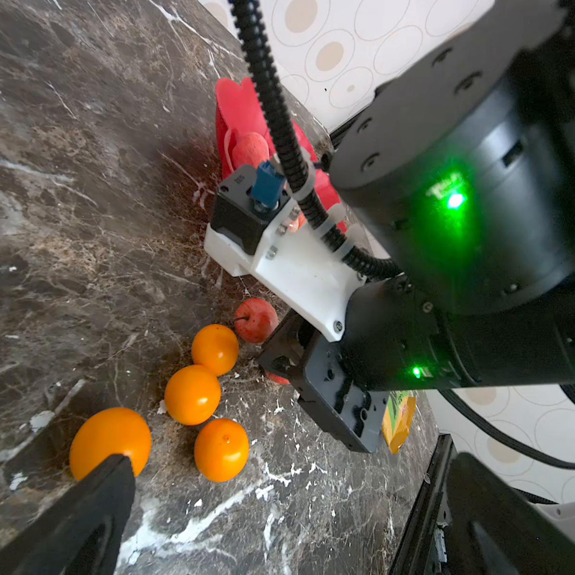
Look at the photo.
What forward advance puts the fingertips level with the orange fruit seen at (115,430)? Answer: 0.040 m
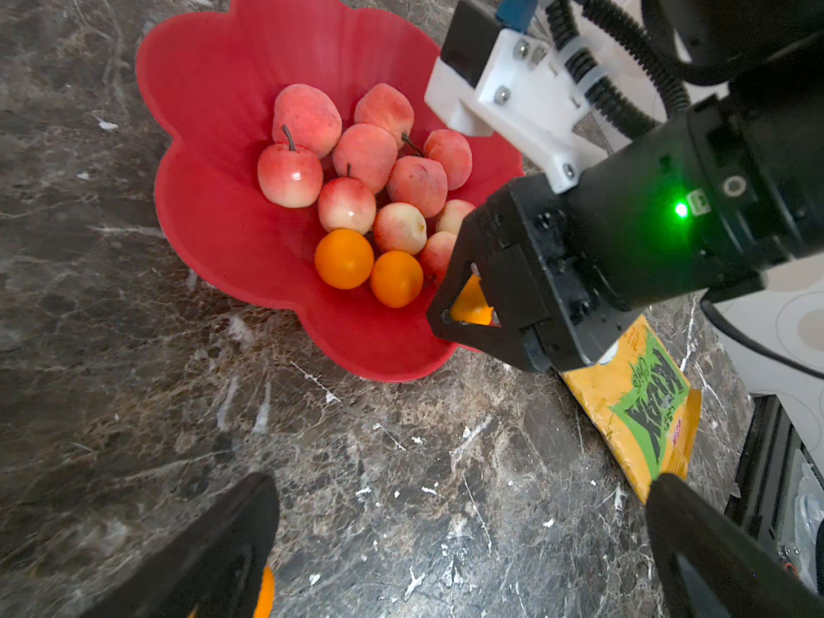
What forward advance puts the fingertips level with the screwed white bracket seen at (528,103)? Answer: 0.116 m
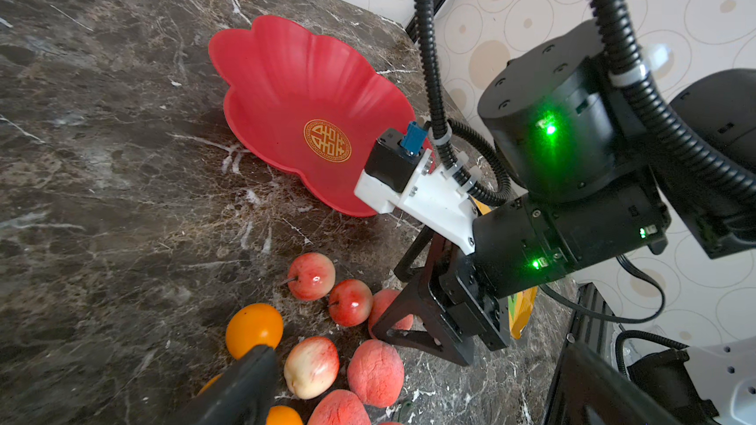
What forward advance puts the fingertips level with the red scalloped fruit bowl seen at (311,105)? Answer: 0.313 m
